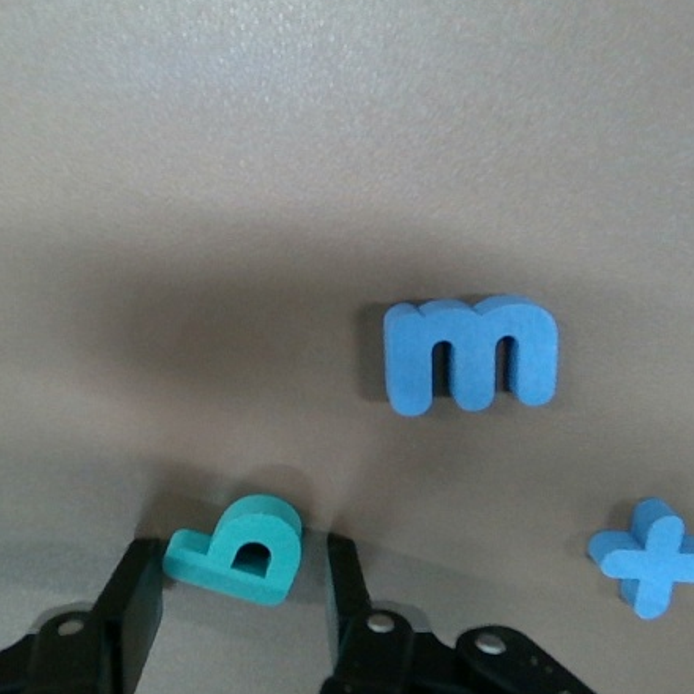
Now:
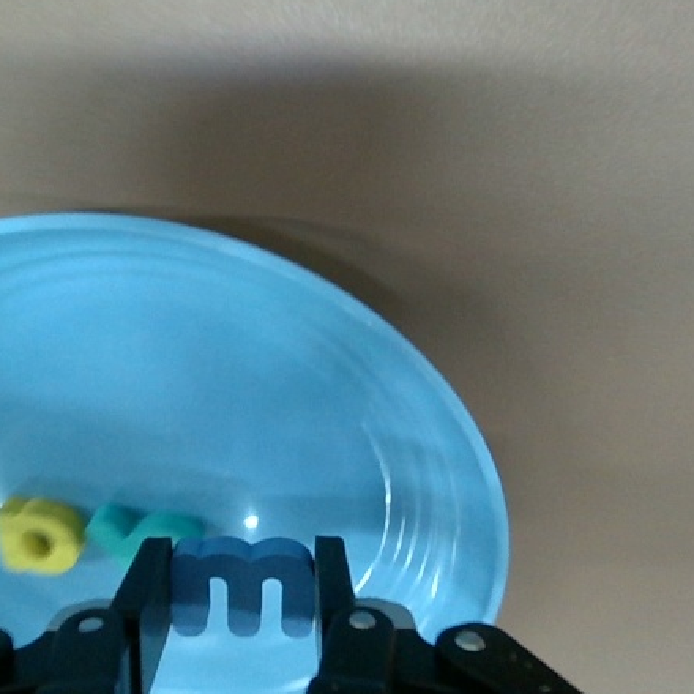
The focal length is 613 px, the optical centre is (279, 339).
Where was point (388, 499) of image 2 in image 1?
out of view
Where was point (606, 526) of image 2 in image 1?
out of view
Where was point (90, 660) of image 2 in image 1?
on the gripper
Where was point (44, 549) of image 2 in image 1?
out of view
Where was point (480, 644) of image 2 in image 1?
on the gripper
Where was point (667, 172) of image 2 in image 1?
out of view
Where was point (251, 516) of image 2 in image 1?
out of view
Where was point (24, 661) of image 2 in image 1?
on the gripper
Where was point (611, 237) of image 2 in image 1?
out of view
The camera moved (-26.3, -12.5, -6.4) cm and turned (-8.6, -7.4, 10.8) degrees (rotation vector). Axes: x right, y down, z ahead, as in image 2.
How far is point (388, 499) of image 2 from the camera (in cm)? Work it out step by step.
Match in image 1: out of view, so can't triangulate
Estimated depth: about 17.4 cm
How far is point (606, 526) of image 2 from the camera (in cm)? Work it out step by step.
Match in image 1: out of view, so can't triangulate
Estimated depth: about 18.4 cm
